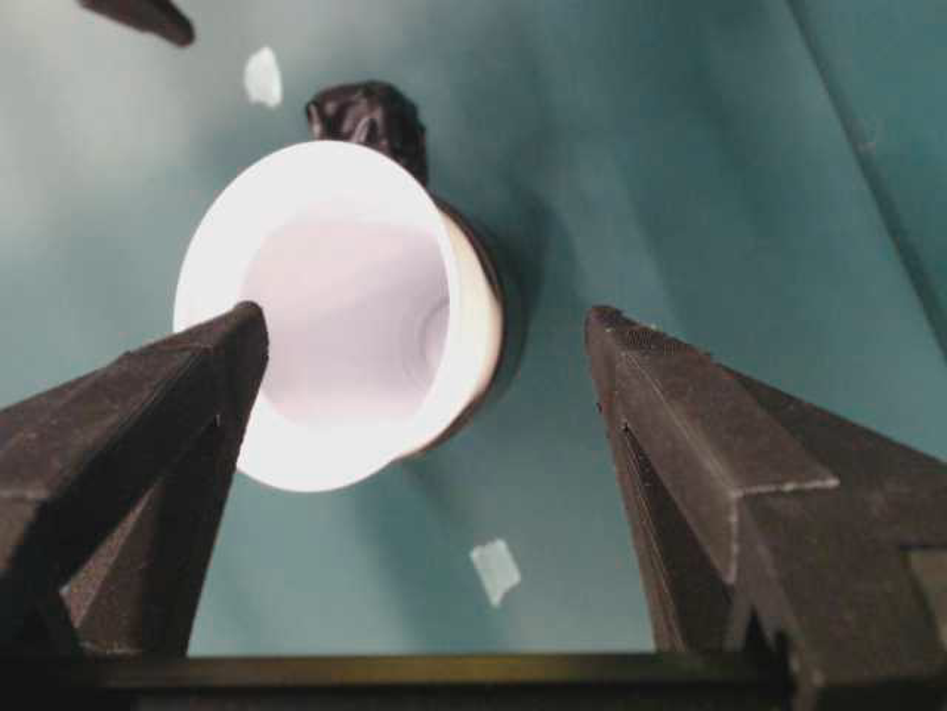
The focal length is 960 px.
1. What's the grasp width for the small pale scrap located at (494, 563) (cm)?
1.2 cm
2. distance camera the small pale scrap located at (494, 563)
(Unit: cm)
30.8 cm
